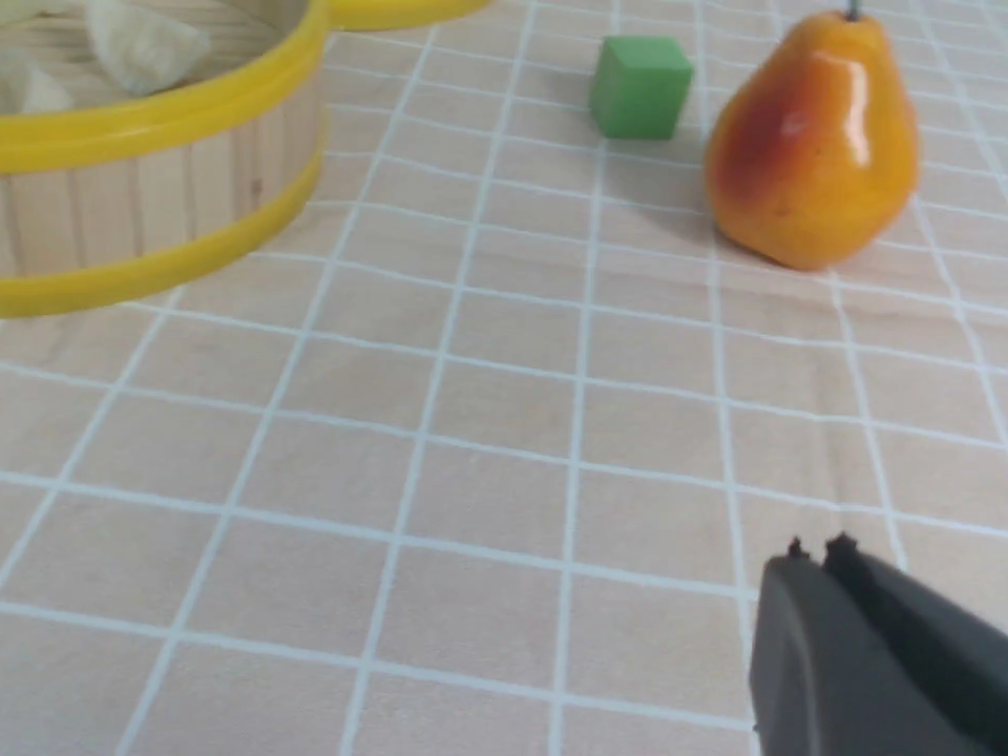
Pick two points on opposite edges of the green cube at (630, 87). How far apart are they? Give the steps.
True size ~ 4.5 cm
Edges: (593, 86), (688, 89)
Apparent size = sqrt((688 - 593)**2 + (89 - 86)**2) = 95 px
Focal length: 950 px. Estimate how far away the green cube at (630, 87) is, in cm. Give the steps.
Depth = focal length * true size / apparent size = 950 * 4.5 / 95 = 45.0 cm
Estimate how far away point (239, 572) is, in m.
0.260
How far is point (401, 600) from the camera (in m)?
0.259
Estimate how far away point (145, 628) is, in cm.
24.5
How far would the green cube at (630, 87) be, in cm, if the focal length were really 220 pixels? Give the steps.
Depth = focal length * true size / apparent size = 220 * 4.5 / 95 = 10.4 cm
